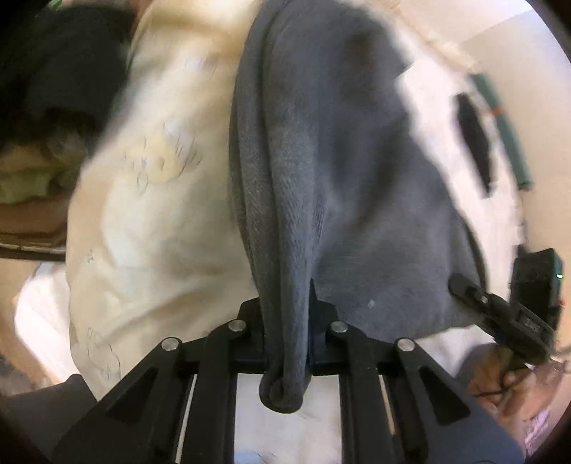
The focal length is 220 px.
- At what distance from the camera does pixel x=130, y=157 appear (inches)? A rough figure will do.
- 4 inches
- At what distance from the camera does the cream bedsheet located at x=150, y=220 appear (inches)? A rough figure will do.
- 4 inches
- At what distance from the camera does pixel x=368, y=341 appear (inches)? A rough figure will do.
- 3 inches
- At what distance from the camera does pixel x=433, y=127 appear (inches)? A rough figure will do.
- 13 inches
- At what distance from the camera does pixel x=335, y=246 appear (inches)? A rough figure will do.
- 7 inches
